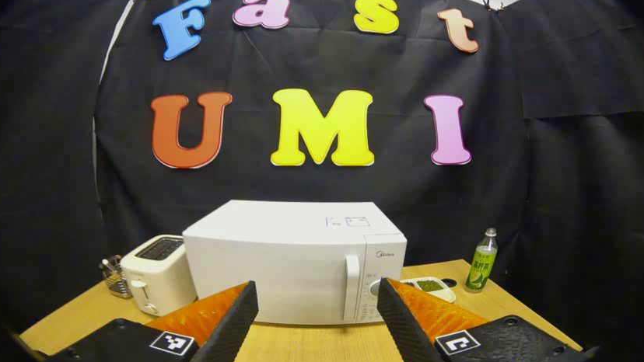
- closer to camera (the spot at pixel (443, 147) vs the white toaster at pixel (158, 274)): white toaster at pixel (158, 274)
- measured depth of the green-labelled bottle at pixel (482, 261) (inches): 19
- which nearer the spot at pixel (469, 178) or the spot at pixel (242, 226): spot at pixel (242, 226)
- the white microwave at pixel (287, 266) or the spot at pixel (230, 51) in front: white microwave at pixel (287, 266)
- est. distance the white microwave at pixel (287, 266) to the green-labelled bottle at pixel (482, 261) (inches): 18
